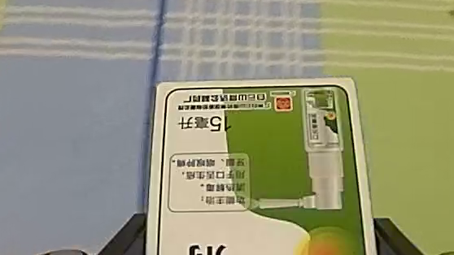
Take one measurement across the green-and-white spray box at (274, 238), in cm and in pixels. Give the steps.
True span ≈ 5.3 cm
Edge pixels: (146, 242), (374, 236)
Apparent span = √((374 - 146)² + (242 - 236)²) = 228 px
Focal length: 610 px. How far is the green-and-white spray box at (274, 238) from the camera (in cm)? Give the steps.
Depth = focal length · true span / apparent span = 610 · 5.3 / 228 = 14.2 cm
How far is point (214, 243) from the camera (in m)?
0.136
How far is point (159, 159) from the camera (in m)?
0.149
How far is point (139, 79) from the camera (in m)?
0.253
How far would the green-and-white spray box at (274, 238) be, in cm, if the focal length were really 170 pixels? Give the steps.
Depth = focal length · true span / apparent span = 170 · 5.3 / 228 = 4.0 cm
